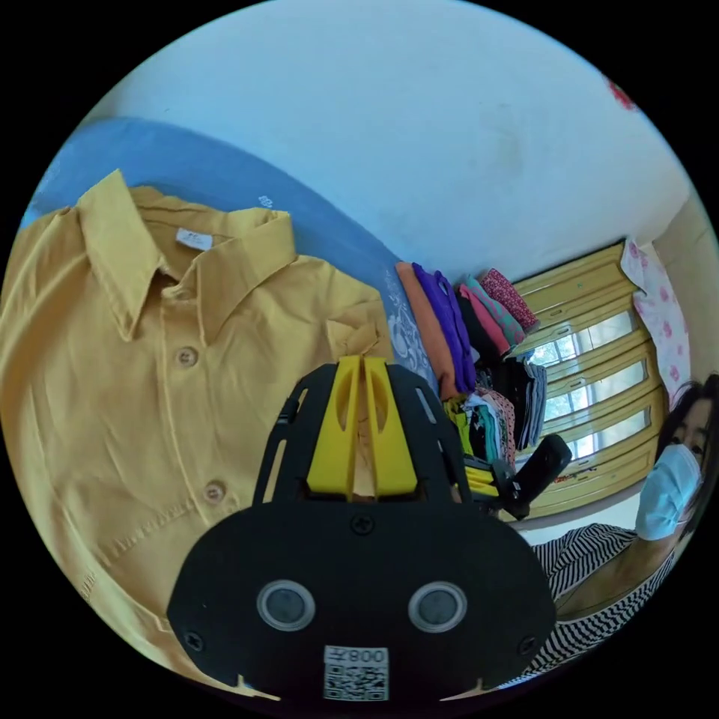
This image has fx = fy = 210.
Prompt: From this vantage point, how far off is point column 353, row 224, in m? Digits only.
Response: 0.552

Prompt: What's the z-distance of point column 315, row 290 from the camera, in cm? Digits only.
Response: 31.0

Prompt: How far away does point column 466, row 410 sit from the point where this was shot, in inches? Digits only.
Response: 28.2

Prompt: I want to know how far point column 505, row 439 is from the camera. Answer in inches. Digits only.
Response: 24.5

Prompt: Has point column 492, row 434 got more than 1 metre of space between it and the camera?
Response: no

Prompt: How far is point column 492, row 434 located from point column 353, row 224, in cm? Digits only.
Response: 83.8

